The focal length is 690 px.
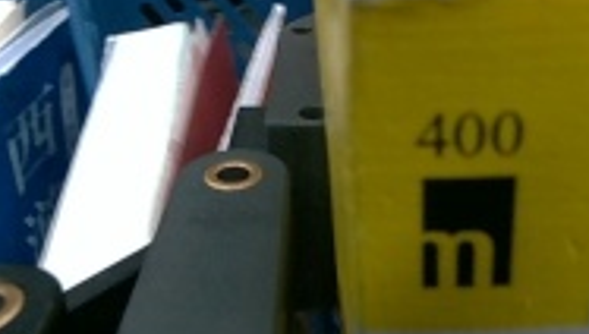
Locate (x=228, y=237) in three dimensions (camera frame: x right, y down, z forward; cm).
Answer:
(-0.6, 0.7, 6.8)

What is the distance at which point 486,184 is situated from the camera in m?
0.050

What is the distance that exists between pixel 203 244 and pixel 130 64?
0.115m

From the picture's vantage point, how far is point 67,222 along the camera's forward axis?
0.128 meters

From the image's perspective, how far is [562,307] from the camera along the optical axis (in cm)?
5.6

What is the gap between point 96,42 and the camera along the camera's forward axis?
0.584 feet

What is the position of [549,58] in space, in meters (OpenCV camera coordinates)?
(0.017, -0.007, 0.045)

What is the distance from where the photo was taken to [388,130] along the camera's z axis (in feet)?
0.159

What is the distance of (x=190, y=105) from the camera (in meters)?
0.159

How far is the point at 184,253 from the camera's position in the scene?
0.067 metres

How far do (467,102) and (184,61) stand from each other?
13.2 centimetres

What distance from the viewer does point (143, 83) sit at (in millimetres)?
165

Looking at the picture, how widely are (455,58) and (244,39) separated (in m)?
0.232

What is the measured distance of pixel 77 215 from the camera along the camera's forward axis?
0.129 m

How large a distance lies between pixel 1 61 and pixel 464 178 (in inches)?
6.15

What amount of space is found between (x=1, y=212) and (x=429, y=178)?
160 millimetres

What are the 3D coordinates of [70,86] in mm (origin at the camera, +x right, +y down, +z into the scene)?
(-68, -25, 213)
